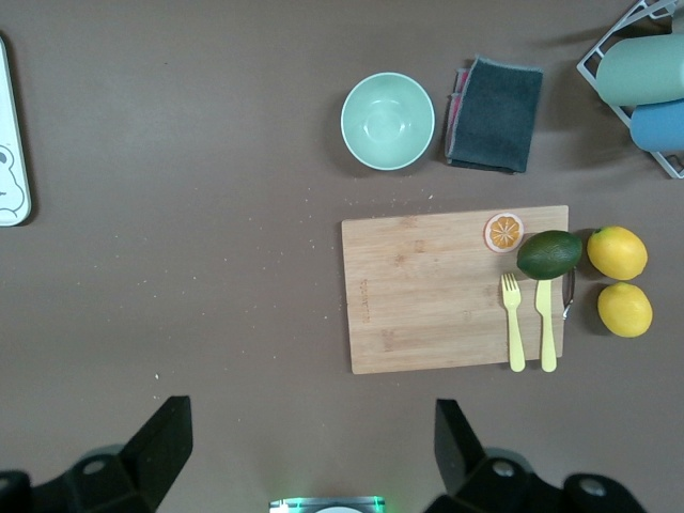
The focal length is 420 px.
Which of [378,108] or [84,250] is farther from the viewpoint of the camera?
[84,250]

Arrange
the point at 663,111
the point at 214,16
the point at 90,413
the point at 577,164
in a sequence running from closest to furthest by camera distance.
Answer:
1. the point at 663,111
2. the point at 214,16
3. the point at 577,164
4. the point at 90,413

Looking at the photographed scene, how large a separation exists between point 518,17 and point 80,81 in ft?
1.97

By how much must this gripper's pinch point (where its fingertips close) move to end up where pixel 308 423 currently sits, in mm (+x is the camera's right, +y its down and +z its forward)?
(-48, 209, 507)

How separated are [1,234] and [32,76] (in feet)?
0.75

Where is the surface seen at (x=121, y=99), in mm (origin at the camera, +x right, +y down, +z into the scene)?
(-306, -218, 563)

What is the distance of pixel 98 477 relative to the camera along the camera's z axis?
0.10 m

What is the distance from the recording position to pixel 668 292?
0.64m

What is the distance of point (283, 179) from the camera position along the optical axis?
0.59 m

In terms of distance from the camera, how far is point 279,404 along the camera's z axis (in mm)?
662

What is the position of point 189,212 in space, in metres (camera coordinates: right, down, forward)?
(-0.223, -0.067, 0.596)

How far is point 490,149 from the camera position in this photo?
1.856ft

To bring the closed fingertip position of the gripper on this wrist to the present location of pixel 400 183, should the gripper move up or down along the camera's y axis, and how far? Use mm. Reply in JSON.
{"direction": "up", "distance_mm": 168}

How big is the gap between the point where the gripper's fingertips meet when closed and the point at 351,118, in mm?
457

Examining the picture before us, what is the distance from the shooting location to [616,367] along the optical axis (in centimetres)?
66.2

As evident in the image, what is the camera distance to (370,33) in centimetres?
55.4

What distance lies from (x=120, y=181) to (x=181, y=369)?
297 mm

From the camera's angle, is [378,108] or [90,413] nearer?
[378,108]

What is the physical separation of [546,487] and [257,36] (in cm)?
59.5

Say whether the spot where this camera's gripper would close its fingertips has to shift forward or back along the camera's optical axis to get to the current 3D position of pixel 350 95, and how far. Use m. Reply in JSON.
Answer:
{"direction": "forward", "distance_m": 0.364}

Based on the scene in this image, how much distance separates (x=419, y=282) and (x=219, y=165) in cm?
33.3

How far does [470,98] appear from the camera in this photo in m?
0.56

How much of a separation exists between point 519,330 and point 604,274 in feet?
0.47

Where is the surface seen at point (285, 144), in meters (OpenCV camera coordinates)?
(-0.082, -0.160, 0.580)

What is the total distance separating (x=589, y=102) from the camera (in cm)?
57.7

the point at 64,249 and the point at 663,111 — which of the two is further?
the point at 64,249

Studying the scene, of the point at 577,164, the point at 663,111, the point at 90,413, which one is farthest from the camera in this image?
the point at 90,413
